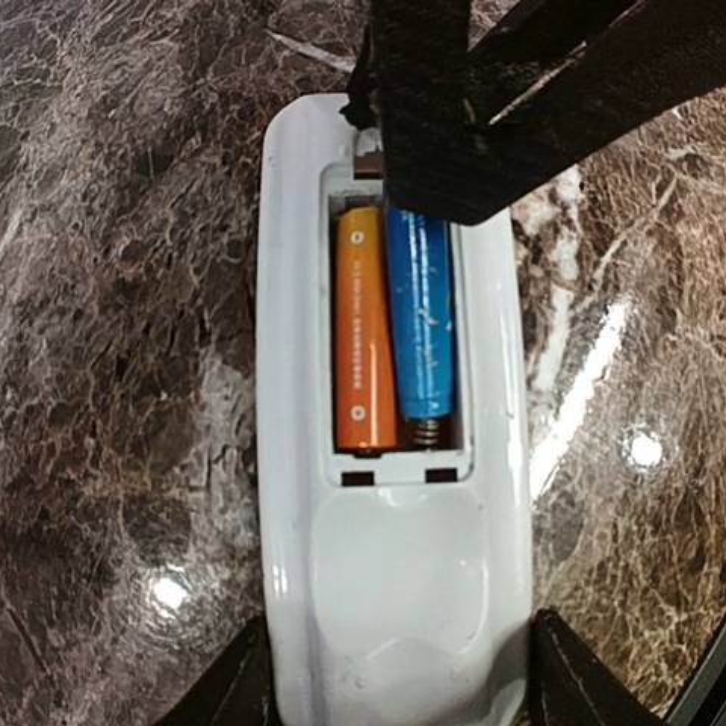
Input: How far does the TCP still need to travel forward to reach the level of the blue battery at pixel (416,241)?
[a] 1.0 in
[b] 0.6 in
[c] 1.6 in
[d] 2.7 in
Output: a
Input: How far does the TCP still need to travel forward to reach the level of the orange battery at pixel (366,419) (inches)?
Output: 0.4 in
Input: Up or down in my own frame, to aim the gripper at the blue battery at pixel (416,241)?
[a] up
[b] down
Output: a
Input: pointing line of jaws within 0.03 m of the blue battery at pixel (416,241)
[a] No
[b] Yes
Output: a
